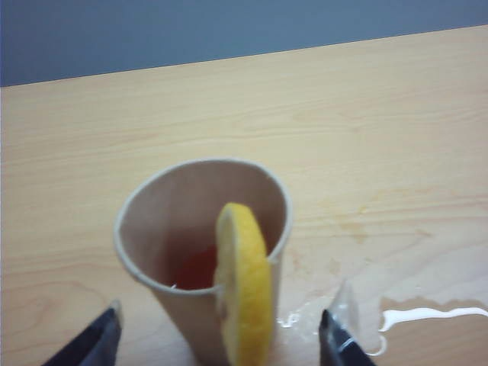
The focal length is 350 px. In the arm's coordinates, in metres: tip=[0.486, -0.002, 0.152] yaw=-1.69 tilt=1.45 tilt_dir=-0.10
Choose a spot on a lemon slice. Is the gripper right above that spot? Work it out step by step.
Lemon slice: pixel (244, 286)
Spot straight below the gripper: (217, 323)
Error right in the image ≈ 0.010 m
Error up in the image ≈ 0.000 m
Image right, in the arm's axes = (cos(yaw), sin(yaw)) = (cos(-1.69), sin(-1.69)) = (-0.119, -0.993)
Image up, in the arm's axes = (-sin(yaw), cos(yaw)) = (0.993, -0.119)
Move = error right × image right + error up × image up = 0.010 × (-0.119, -0.993) + 0.000 × (0.993, -0.119) = (-0.001, -0.010) m
New position = tip + move = (0.486, -0.002) + (-0.001, -0.010) = (0.485, -0.012) m
Length of the move = √((-0.001)² + (-0.010)²) = 0.010 m
Lined up (within 0.02 m)? 0.010 < 0.02, so yes
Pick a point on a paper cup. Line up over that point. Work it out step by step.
Paper cup: pixel (164, 229)
Spot straight below the gripper: (217, 323)
Error right in the image ≈ -0.038 m
Error up in the image ≈ 0.071 m
Image right, in the arm's axes = (cos(yaw), sin(yaw)) = (cos(-1.69), sin(-1.69)) = (-0.119, -0.993)
Image up, in the arm's axes = (-sin(yaw), cos(yaw)) = (0.993, -0.119)
Move = error right × image right + error up × image up = -0.038 × (-0.119, -0.993) + 0.071 × (0.993, -0.119) = (0.075, 0.029) m
New position = tip + move = (0.486, -0.002) + (0.075, 0.029) = (0.561, 0.027) m
Length of the move = √(0.075² + 0.029²) = 0.080 m
Lined up already (within 0.02 m)? 0.080 ≥ 0.02, so no
